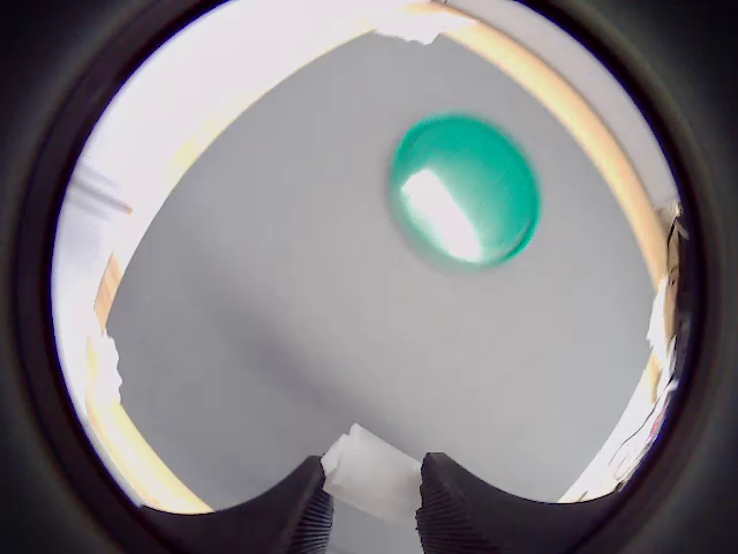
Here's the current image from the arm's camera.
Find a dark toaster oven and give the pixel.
I don't see the dark toaster oven anywhere in the frame.
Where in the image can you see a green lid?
(464, 206)
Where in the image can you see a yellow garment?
There isn't a yellow garment in this view.
